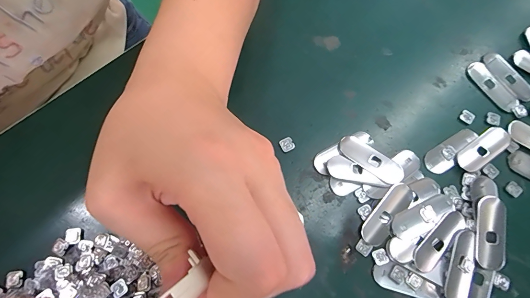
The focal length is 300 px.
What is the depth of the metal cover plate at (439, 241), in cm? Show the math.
Endpoints: (460, 212), (416, 269)
True size ≈ 5.0 cm
Apparent size = √((460 − 416)² + (269 − 212)²) = 72 px
Distance = focal length × true size ÷ apparent size = 300 × 5.0 ÷ 72 = 20.8 cm
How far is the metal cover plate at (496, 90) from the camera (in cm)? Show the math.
Endpoints: (469, 64), (514, 108)
True size ≈ 5.2 cm
Apparent size = √((514 − 469)² + (108 − 64)²) = 63 px
Distance = focal length × true size ÷ apparent size = 300 × 5.2 ÷ 63 = 24.8 cm
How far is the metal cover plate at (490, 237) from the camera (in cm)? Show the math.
Endpoints: (491, 195), (490, 270)
True size ≈ 5.3 cm
Apparent size = √((491 − 490)² + (270 − 195)²) = 75 px
Distance = focal length × true size ÷ apparent size = 300 × 5.3 ÷ 75 = 21.2 cm
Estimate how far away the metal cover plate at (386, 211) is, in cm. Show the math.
Endpoints: (407, 185), (365, 243)
True size ≈ 5.2 cm
Apparent size = √((407 − 365)² + (243 − 185)²) = 72 px
Distance = focal length × true size ÷ apparent size = 300 × 5.2 ÷ 72 = 21.7 cm
